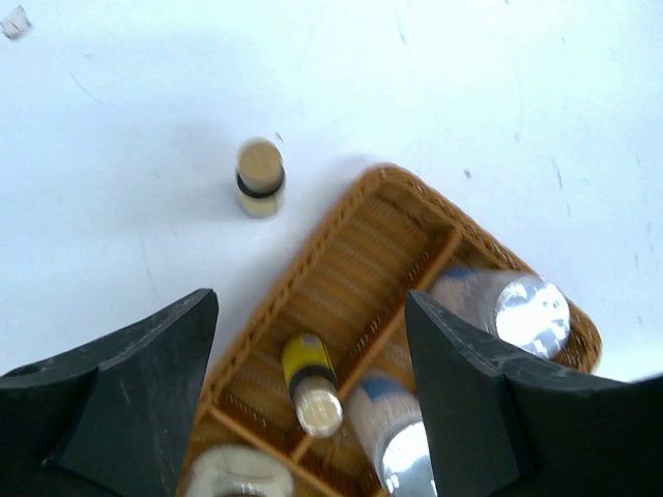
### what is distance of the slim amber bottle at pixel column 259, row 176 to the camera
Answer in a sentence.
I'd estimate 26.2 cm.

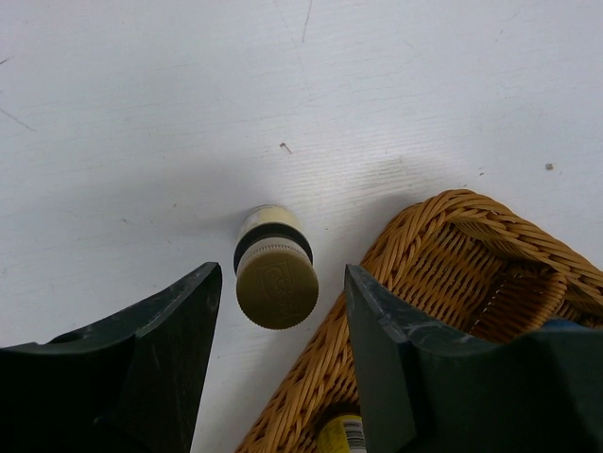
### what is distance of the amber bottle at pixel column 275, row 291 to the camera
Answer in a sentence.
I'd estimate 12.4 cm.

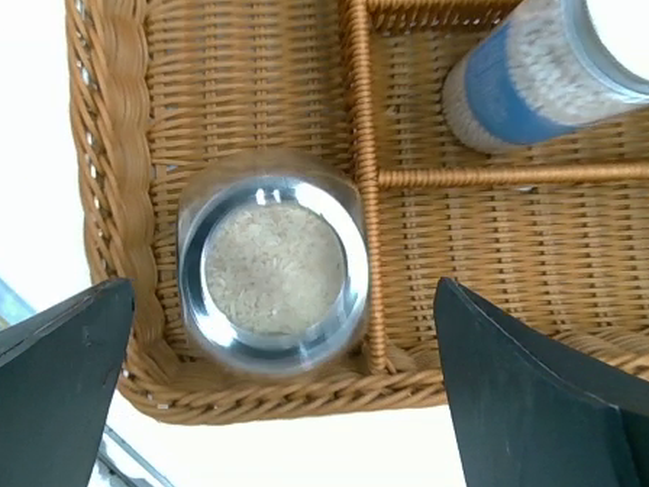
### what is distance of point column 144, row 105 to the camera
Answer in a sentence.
I'd estimate 29.1 cm.

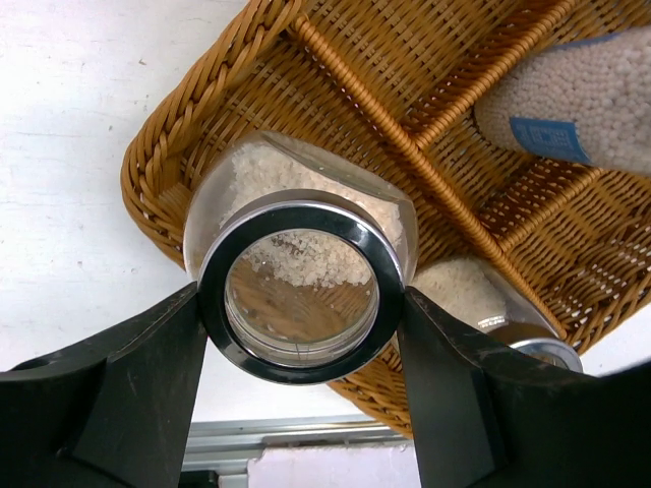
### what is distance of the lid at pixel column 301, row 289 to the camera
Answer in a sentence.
I'd estimate 14.6 cm.

